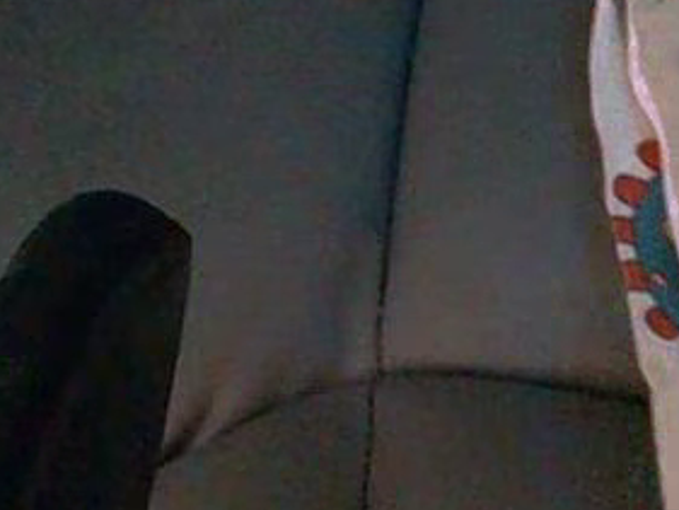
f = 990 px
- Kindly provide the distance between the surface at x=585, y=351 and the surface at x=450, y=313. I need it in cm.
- approx 4.0 cm
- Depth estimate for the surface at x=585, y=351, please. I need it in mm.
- It's about 239 mm away.
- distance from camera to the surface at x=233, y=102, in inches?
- Looks like 14.2 in.
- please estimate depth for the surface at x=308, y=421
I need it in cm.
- Looks like 25.7 cm.
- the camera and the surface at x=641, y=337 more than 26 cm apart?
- no
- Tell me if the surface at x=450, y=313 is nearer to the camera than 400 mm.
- yes
